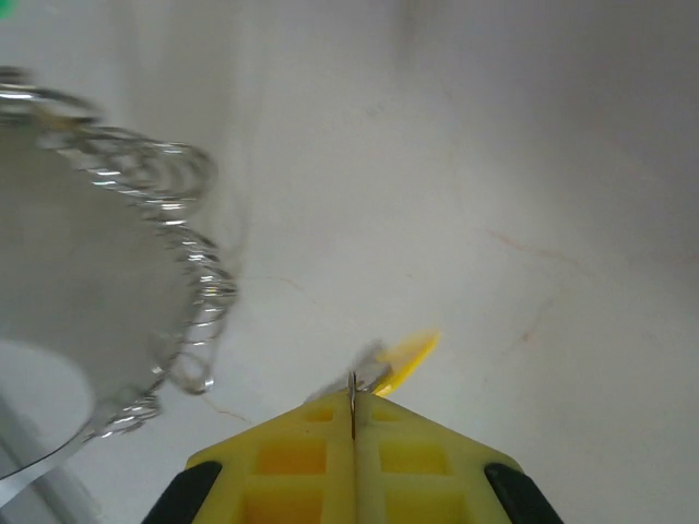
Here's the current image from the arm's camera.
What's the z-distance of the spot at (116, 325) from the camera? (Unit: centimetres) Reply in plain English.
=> The z-distance from the camera to the spot at (116, 325) is 21.0 centimeters.
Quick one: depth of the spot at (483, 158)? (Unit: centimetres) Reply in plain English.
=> The scene depth at the spot at (483, 158) is 18.2 centimeters.
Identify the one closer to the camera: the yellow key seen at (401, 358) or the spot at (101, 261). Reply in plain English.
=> Of the yellow key seen at (401, 358) and the spot at (101, 261), the lower depth value goes to the yellow key seen at (401, 358).
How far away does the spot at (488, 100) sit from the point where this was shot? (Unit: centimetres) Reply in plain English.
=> The spot at (488, 100) is at a depth of 18.3 centimeters.
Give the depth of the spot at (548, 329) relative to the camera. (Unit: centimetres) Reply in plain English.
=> The spot at (548, 329) lies at roughly 17.0 centimeters from the camera.
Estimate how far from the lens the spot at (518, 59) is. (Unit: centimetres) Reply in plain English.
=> The estimated depth of the spot at (518, 59) from the camera is 18.3 centimeters.
